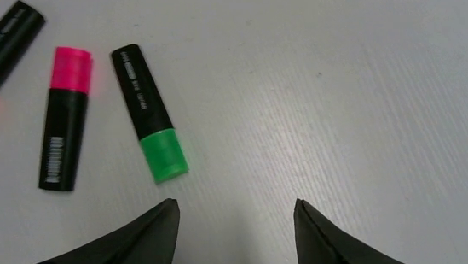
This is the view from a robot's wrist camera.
the pink-capped highlighter at (72,65) camera depth:
9 inches
real length of the pink-capped highlighter at (72,65):
4 inches
